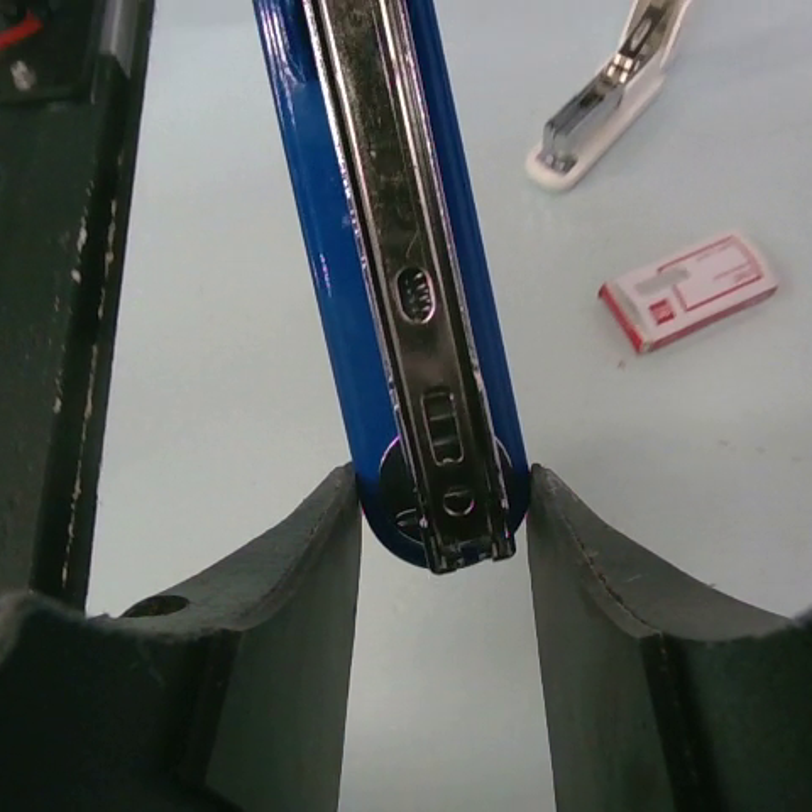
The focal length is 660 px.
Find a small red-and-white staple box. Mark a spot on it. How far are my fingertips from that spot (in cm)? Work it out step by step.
Where the fingertips would meet: pixel (445, 484), depth ≈ 14.9 cm
Small red-and-white staple box: pixel (667, 300), depth ≈ 30.5 cm
Ahead = object depth - fingertip depth = 30.5 - 14.9 = 15.6 cm
Right of the fingertips ≈ 10.1 cm
Down from the fingertips ≈ -6.7 cm
Total distance = sqrt(ahead^2 + right^2 + down^2) = sqrt(15.6^2 + 10.1^2 + (-6.7)^2) = 19.8 cm
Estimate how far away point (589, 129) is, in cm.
34.7
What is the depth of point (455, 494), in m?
0.13
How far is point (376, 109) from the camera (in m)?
0.12
